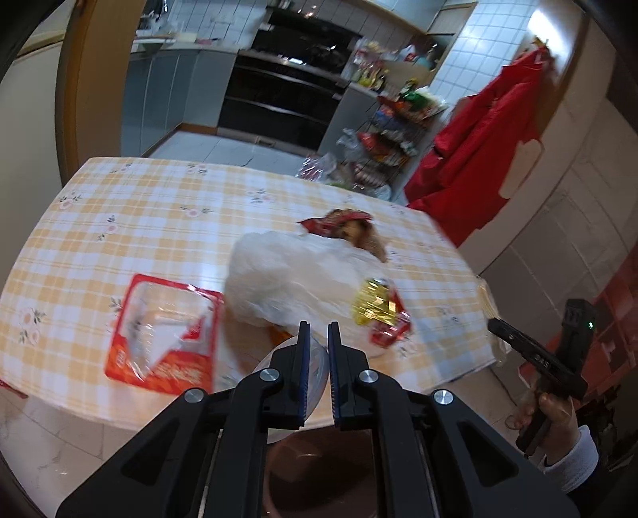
Ranking the red cloth @ (479, 136) and the white plastic bag @ (291, 279) by distance from the camera, which comes out farther? Format: JSON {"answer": "red cloth"}
Are the camera and the checked tablecloth @ (140, 223) separated by more than 10 inches? Format: JSON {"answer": true}
Compared with the gold wrapper @ (375, 303), is point (463, 276) closer to the camera? Format: JSON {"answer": false}
What's the distance from my viewpoint to the red flat package @ (164, 339)? Report lengths in inches. Format: JSON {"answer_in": 10.1}
From the camera's viewpoint, is point (240, 285) closer in than point (213, 142)? Format: JSON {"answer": true}
What's the depth to point (138, 116)? Report lengths in inches. Format: JSON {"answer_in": 34.0}
Is point (307, 139) out past 110 inches from the camera? Format: JSON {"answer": false}
Report the depth value at point (265, 163). Report lengths in inches. Format: JSON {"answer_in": 67.0}
